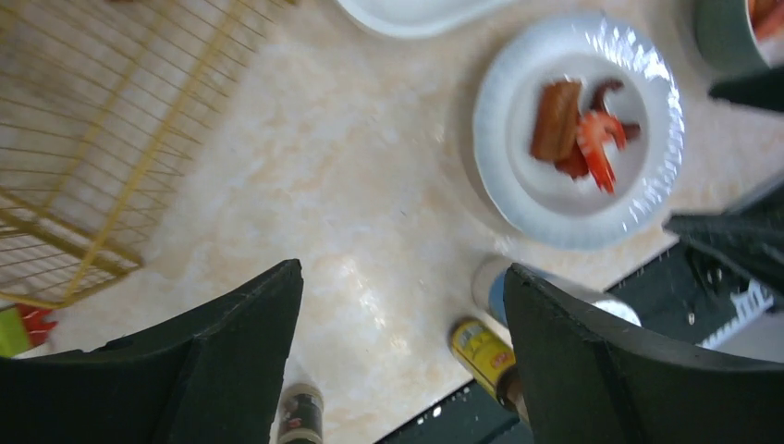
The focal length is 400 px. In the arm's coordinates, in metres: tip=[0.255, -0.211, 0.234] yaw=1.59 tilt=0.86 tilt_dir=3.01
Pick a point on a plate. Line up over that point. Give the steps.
Plate: pixel (581, 45)
Going straight down, the gripper lands at: (356, 238)
Offset right in the image ~ 0.194 m
Offset up in the image ~ 0.173 m
Image right, in the arm's axes = (cos(yaw), sin(yaw)) = (cos(1.59), sin(1.59)) = (-0.019, 1.000)
Image up, in the arm's axes = (-sin(yaw), cos(yaw)) = (-1.000, -0.019)
Move = offset right * image right + offset up * image up = 0.194 * (-0.019, 1.000) + 0.173 * (-1.000, -0.019) = (-0.177, 0.191) m
Goal = tip + move = (0.255, -0.211) + (-0.177, 0.191) = (0.078, -0.020) m
Length of the move = sqrt((-0.177)**2 + 0.191**2) = 0.260 m
Lined up before moving (within 0.02 m)? 0.260 >= 0.02, so no
